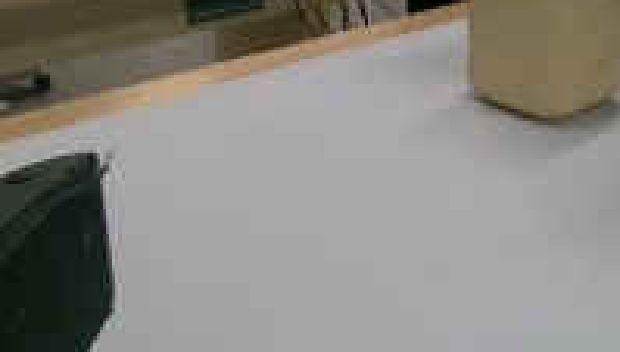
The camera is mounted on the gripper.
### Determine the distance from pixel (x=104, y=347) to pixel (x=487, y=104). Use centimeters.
28.6cm

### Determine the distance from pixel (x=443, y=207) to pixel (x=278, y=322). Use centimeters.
11.0cm

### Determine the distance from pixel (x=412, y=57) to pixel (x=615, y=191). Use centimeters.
23.1cm

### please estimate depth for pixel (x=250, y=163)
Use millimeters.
Depth: 383mm.

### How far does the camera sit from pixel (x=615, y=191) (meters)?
0.334m, roughly.

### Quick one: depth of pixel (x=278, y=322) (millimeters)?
The depth is 266mm.

